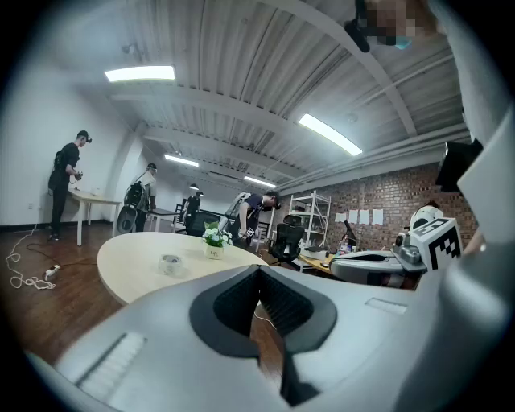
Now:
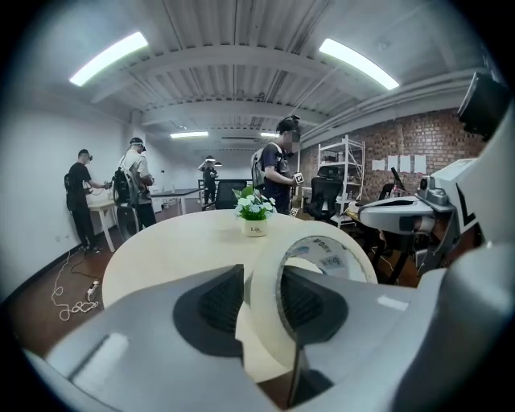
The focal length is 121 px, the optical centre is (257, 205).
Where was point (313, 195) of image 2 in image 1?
[277, 239]
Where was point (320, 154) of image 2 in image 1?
[292, 204]
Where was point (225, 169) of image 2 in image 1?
[205, 200]
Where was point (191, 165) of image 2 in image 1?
[174, 188]
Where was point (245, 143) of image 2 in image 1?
[229, 181]
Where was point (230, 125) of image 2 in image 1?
[220, 162]
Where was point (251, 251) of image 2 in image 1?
[206, 265]
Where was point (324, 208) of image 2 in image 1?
[286, 251]
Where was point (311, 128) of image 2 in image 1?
[287, 180]
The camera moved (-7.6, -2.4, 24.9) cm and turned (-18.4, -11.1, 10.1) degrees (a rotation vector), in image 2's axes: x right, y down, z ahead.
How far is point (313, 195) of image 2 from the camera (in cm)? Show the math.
Match in image 1: (277, 239)
Lens distortion: small
With the camera's turn undone = (277, 239) rotated by (18.4, 11.1, -10.1) degrees = (304, 194)
Disparity in x = 304 - 313 = -9 px, too small to triangulate
Estimated depth: about 185.5 cm
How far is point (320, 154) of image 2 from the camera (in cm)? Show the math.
Match in image 1: (292, 204)
Lens distortion: too large to triangulate
Estimated depth: about 293.0 cm
